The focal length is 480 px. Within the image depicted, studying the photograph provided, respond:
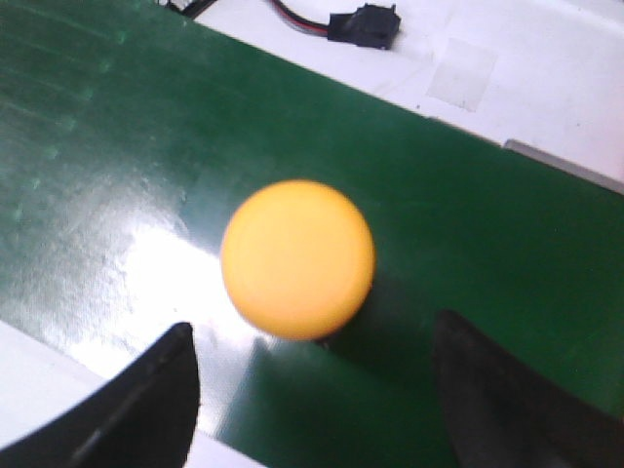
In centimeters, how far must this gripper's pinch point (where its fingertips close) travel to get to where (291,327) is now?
1.0

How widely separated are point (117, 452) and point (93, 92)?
180mm

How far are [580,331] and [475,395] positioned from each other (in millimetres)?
115

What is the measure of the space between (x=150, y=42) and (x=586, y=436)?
21.6 centimetres

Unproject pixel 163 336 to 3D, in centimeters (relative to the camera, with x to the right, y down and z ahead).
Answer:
(-3.1, 2.5, 10.4)

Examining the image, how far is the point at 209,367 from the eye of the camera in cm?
18.3

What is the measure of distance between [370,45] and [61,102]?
171 millimetres

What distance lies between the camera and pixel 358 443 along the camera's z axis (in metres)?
0.175

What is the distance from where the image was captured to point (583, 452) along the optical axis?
0.199 ft

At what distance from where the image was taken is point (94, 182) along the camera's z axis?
202mm

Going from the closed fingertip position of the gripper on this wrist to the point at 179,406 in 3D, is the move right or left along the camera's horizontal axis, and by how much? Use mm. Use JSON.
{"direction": "left", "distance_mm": 30}

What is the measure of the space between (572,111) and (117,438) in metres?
0.290

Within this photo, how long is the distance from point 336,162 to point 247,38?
13.7 centimetres

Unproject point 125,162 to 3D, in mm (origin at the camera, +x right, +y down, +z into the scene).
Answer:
(-78, -26, 204)

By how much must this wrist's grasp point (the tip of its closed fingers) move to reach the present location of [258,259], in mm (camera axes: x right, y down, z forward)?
(-15, -23, 3)

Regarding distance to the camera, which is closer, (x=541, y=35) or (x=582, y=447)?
(x=582, y=447)

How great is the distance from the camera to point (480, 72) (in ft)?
0.937

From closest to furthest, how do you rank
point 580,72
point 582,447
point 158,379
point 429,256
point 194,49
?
1. point 582,447
2. point 158,379
3. point 429,256
4. point 194,49
5. point 580,72

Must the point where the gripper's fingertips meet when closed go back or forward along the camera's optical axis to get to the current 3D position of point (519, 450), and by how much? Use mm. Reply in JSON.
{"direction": "back", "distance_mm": 44}

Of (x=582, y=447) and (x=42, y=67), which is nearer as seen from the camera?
(x=582, y=447)

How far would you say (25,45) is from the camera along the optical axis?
0.717 ft

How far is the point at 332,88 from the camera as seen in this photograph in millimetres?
207

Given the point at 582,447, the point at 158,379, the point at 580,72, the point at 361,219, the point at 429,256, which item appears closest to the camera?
the point at 582,447

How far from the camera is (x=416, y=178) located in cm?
19.7

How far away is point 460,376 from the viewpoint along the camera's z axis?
97mm

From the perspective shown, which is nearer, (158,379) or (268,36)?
(158,379)

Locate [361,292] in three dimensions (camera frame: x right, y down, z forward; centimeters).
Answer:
(1.3, 1.7, 11.9)
